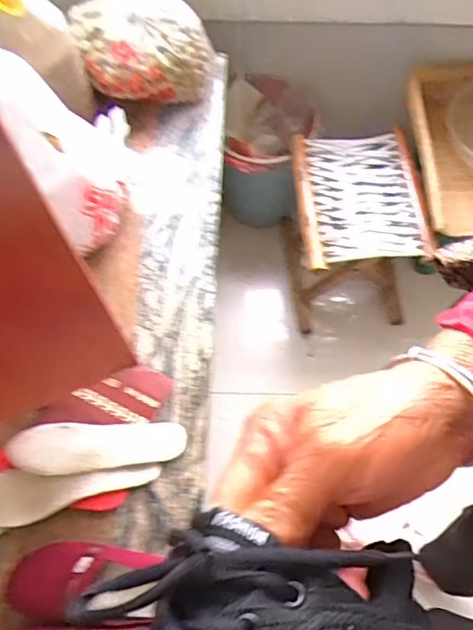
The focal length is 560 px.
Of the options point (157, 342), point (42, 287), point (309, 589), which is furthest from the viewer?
point (157, 342)

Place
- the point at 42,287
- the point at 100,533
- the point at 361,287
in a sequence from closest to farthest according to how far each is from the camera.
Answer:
the point at 42,287, the point at 100,533, the point at 361,287

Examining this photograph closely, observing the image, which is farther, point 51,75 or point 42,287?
point 51,75

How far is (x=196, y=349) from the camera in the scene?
2.707ft

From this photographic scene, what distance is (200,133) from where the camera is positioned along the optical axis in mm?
1013

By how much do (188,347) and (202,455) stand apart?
15.9 cm

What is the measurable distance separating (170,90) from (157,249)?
0.285m

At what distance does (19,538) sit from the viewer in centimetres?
71.4

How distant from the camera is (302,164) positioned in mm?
1204

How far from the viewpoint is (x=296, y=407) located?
221 millimetres

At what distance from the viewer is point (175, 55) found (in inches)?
37.62

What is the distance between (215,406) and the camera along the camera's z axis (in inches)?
50.68

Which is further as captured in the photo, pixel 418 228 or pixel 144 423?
pixel 418 228

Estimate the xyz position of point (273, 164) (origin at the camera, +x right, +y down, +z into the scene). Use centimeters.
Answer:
(8.1, -31.3, 120.1)

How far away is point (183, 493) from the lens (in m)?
0.736

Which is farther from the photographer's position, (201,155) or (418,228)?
(418,228)

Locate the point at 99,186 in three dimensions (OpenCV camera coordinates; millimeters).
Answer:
(-195, -182, 836)

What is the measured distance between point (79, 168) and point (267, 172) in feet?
1.780

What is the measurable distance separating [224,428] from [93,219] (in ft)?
2.075

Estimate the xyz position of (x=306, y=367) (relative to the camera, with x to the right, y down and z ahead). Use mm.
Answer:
(167, 125, 1315)

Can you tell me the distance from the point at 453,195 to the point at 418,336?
36.1 cm

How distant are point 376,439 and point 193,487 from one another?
1.902 feet

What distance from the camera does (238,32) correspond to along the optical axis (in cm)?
118.8
